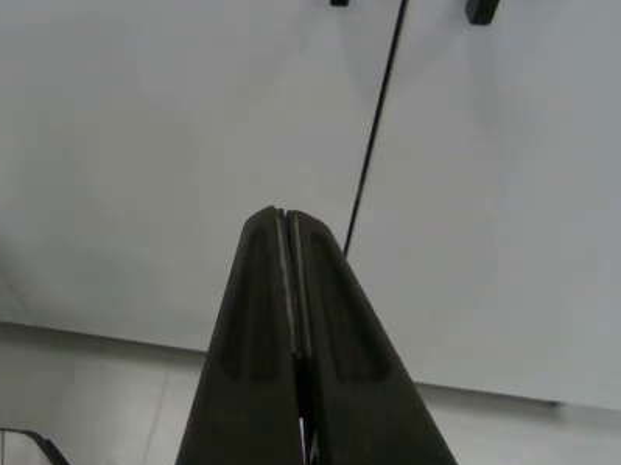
(1) checking depth order, the spot at pixel x=607, y=254 or the cabinet doors at x=217, y=132 nearer the camera? Tell me briefly.
Solution: the cabinet doors at x=217, y=132
(2) the camera and the spot at pixel x=58, y=109 less than 90 cm apart?
Solution: yep
(3) Given the spot at pixel x=92, y=311 and the spot at pixel x=550, y=95, return the one closer to the camera. Tell me briefly.
Solution: The spot at pixel x=550, y=95 is the nearer one.
